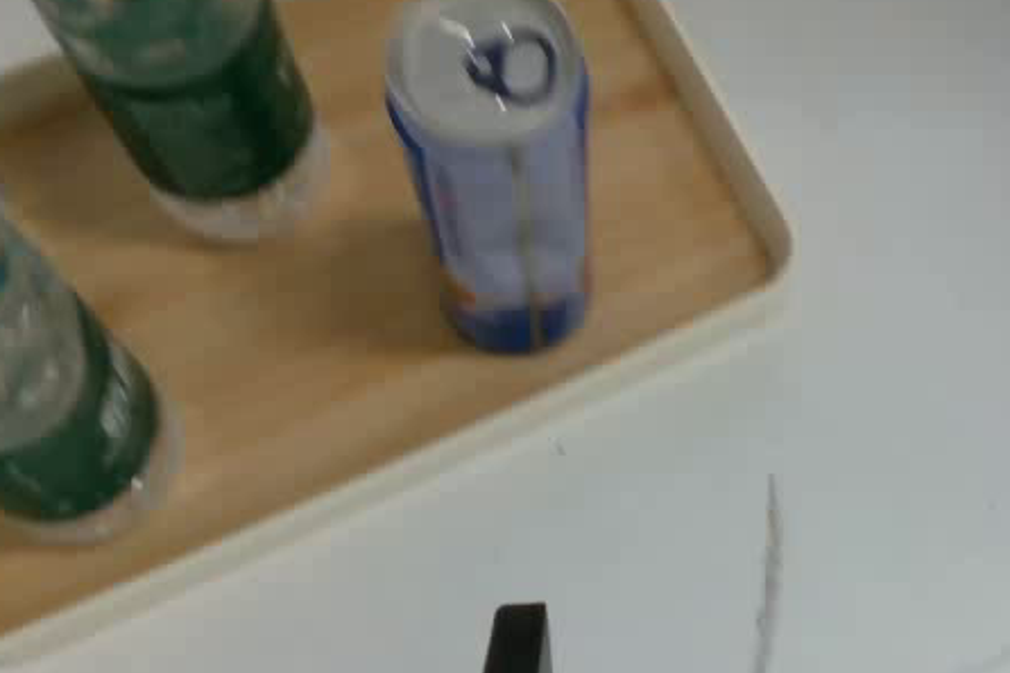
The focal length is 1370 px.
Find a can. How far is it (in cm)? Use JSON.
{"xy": [494, 159], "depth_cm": 35.2}
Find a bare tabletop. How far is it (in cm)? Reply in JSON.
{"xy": [916, 384], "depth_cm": 47.5}
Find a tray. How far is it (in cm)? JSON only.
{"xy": [669, 291], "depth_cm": 48.5}
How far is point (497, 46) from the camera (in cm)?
34.5
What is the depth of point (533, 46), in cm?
34.6
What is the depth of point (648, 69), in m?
0.511
